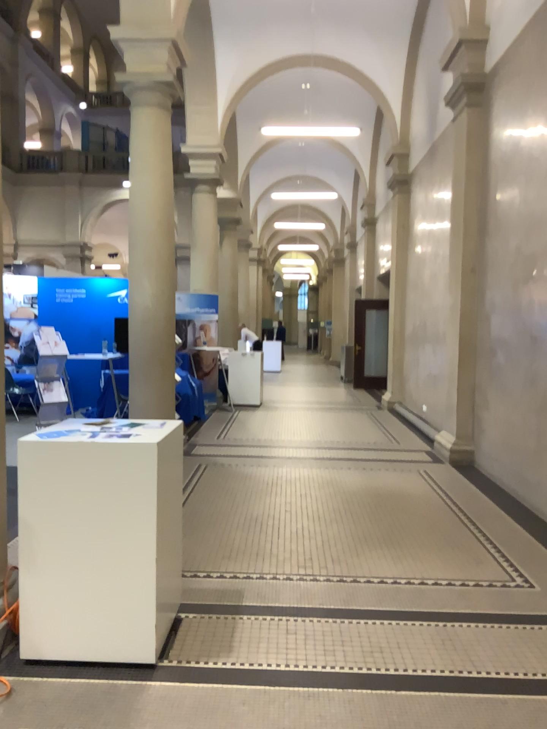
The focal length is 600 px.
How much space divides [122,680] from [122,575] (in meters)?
0.41

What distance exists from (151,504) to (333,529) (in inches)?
84.0

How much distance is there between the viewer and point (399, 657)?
274cm

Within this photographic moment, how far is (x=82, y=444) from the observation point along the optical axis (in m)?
2.57

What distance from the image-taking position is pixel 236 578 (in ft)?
11.7

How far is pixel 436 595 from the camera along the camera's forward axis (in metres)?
3.38

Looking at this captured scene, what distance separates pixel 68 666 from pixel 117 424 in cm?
106

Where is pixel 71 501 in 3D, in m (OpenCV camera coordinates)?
(-0.86, 0.62, 2.60)

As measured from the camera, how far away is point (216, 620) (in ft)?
9.92

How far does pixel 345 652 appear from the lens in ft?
9.07

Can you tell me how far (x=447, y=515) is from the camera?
4.72 metres

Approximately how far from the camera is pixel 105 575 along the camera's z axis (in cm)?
261

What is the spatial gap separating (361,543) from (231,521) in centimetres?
101

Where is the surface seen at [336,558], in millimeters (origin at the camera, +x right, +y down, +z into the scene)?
(409, 1294, 3877)

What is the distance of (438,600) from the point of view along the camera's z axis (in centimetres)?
331

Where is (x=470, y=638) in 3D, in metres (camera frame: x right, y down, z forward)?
(0.96, 1.36, 2.93)
